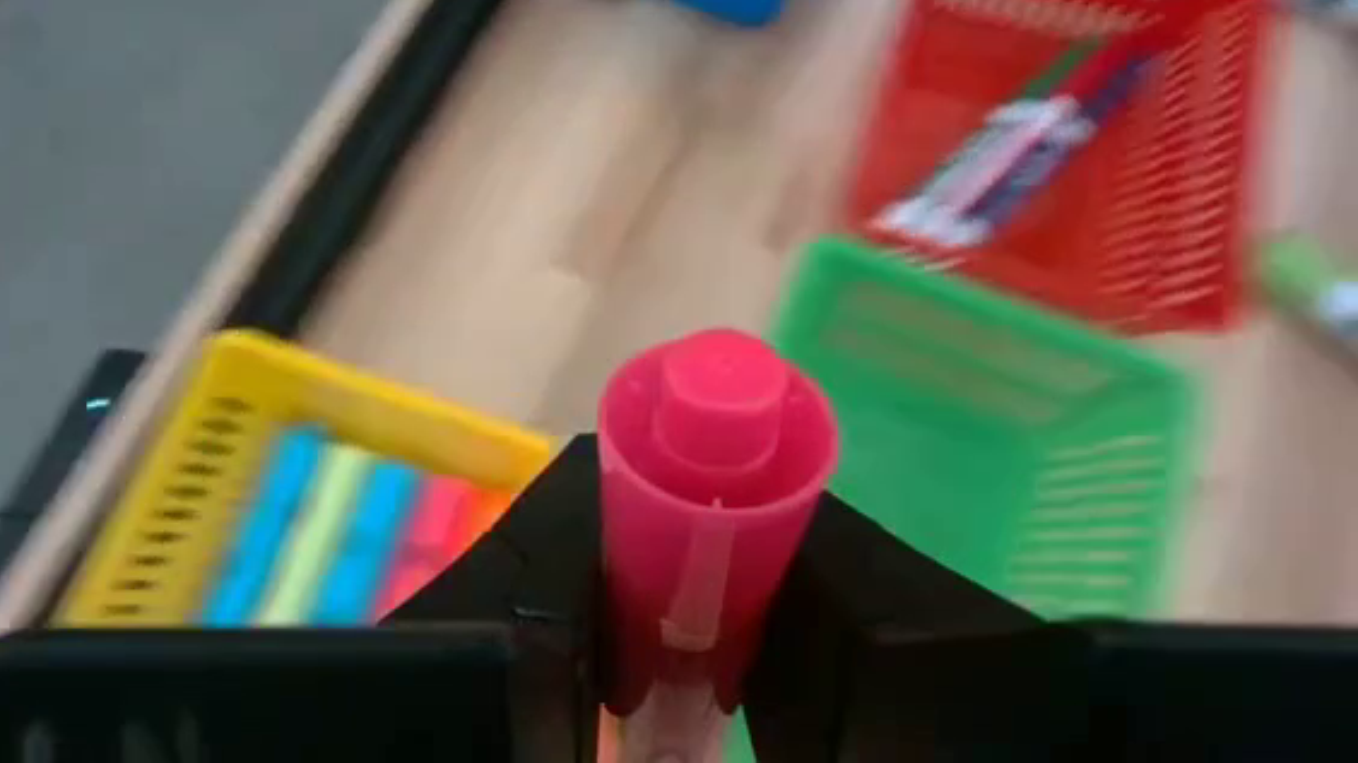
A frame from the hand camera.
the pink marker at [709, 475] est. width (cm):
1.7
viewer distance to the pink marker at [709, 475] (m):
0.061
